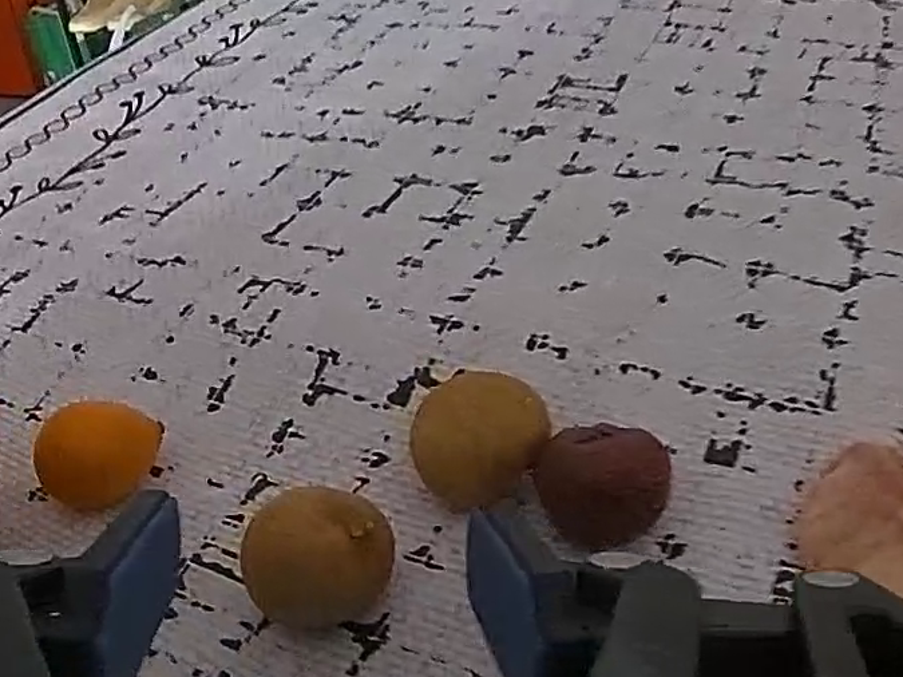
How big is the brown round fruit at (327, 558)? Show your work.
True size: about 2.7 cm
Edge pixels: (241, 558), (393, 558)
Size in the image = 393 - 241 = 152 px
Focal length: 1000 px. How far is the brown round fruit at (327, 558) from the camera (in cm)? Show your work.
Depth = focal length * true size / size in the image = 1000 * 2.7 / 152 = 17.8 cm
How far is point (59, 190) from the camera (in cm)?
34.4
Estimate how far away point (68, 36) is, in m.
2.146
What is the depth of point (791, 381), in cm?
19.8
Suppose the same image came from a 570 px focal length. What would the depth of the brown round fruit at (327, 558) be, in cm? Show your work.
Depth = focal length * true size / size in the image = 570 * 2.7 / 152 = 10.1 cm
